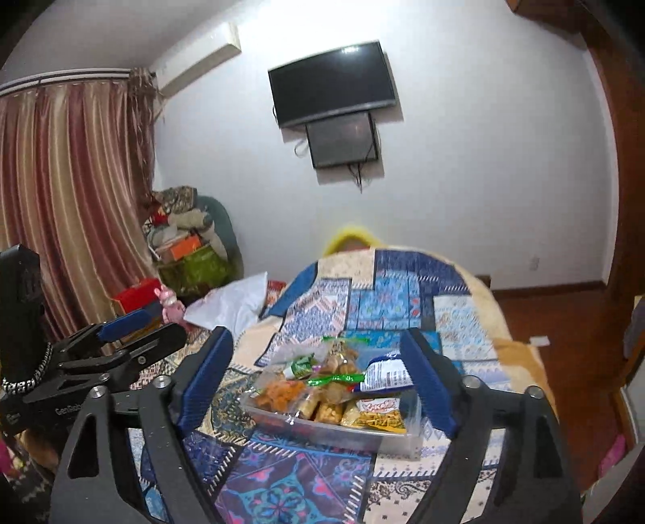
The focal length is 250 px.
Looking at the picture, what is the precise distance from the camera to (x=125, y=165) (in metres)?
1.477

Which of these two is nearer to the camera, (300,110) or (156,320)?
(156,320)

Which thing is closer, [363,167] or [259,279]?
[259,279]

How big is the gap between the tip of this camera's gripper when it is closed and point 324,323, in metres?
0.527

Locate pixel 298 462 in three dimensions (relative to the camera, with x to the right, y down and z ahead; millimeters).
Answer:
(-23, 275, 273)

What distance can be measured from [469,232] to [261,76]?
1.689 metres

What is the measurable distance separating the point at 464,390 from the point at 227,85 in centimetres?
203.2

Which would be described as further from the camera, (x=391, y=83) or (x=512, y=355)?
(x=391, y=83)

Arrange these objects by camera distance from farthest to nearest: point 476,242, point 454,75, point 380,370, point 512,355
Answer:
1. point 476,242
2. point 454,75
3. point 512,355
4. point 380,370

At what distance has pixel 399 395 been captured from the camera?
300mm

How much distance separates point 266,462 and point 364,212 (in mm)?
1404

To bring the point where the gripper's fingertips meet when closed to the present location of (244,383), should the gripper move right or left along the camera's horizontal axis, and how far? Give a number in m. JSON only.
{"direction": "left", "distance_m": 0.146}

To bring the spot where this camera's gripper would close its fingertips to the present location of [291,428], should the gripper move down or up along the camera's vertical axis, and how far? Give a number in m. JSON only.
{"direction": "down", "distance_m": 0.192}

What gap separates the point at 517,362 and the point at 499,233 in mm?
1232

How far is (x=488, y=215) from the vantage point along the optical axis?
1.210 meters

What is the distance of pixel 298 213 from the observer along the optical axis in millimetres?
1631

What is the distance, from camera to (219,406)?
1.317 feet

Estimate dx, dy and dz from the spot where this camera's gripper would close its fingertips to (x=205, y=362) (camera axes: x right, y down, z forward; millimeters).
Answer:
(-45, 1, -42)

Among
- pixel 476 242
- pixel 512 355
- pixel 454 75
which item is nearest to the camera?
pixel 512 355

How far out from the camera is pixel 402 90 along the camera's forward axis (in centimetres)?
109.3

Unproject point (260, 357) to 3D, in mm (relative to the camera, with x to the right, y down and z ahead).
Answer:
(-128, 210, 548)

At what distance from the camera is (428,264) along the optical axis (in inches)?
28.20

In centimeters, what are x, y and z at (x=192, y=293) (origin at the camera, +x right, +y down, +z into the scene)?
(-85.2, 17.8, 157.3)

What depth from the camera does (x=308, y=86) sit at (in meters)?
1.185

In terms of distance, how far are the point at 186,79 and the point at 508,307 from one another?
2.944 meters

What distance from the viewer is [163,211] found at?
1.759 meters

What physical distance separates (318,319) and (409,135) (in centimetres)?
116.2
